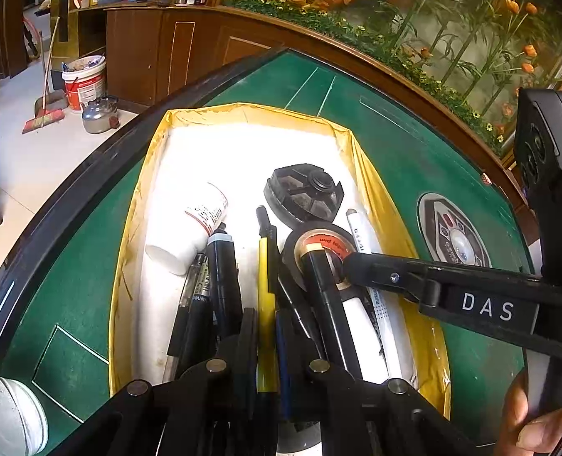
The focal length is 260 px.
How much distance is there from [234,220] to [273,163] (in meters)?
0.078

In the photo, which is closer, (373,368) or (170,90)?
(373,368)

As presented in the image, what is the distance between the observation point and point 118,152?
0.616ft

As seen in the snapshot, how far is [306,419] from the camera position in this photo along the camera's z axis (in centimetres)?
6.2

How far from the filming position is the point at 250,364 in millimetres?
77

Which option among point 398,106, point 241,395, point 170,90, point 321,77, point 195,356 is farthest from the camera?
point 170,90

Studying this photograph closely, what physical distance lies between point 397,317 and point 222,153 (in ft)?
0.662

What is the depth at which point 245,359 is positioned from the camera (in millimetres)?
80

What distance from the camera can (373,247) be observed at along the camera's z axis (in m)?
0.198

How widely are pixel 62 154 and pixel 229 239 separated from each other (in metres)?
1.501

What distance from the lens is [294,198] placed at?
19.6 centimetres

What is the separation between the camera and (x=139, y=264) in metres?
0.141

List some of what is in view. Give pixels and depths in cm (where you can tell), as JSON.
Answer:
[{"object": "red-printed label", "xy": [211, 209], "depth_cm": 15.1}, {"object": "cream band", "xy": [300, 246]}, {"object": "black clip", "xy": [267, 278], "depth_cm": 12.8}, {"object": "tape roll", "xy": [319, 240], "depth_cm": 17.3}]

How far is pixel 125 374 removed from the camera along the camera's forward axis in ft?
0.306

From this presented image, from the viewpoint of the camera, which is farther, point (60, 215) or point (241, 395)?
point (60, 215)

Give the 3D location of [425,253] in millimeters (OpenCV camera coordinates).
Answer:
(164, 26, 255)

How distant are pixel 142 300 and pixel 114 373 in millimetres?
58

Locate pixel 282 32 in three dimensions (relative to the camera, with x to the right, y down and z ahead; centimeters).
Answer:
(2.6, -94.2, 95.5)
